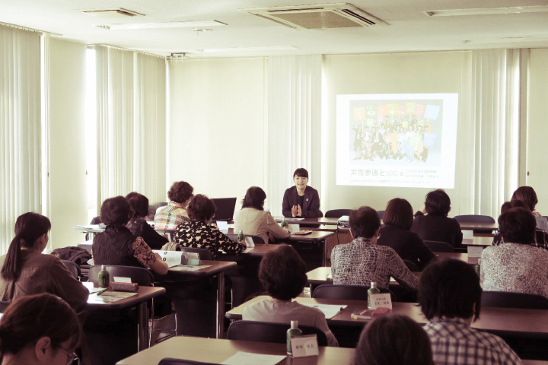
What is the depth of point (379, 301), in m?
3.656
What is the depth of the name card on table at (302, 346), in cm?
281.2
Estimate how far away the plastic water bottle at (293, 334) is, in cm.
282.2
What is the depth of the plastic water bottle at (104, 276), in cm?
442.2
